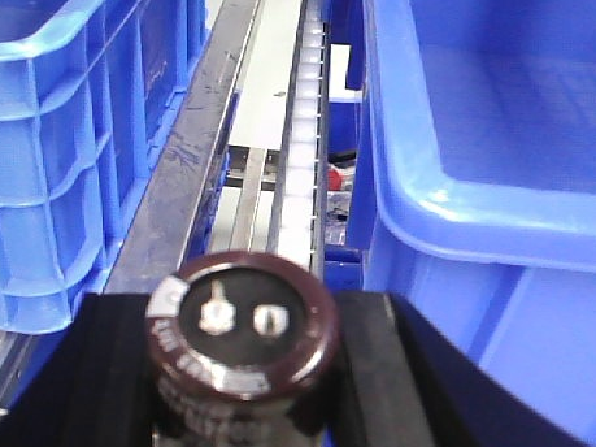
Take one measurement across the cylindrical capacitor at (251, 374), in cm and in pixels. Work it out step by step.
Actual size ≈ 2.3 cm
Edges: (156, 374), (327, 374)
Apparent size = 327 - 156 = 171 px
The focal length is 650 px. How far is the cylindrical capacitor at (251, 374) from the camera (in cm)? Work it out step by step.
Distance from the camera = focal length × actual size / apparent size = 650 × 2.3 / 171 = 8.7 cm
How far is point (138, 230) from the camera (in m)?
0.390
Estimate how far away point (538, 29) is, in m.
0.622
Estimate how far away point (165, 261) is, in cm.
37.4
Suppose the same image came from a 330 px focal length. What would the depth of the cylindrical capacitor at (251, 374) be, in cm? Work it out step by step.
Distance from the camera = focal length × actual size / apparent size = 330 × 2.3 / 171 = 4.4 cm
